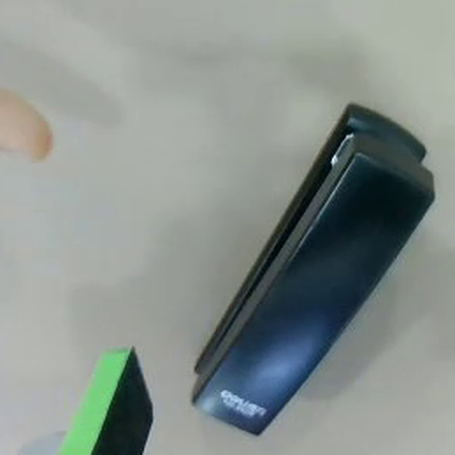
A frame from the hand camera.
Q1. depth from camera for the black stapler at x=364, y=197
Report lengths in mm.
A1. About 175 millimetres

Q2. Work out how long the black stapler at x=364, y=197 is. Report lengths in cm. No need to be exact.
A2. About 12 centimetres

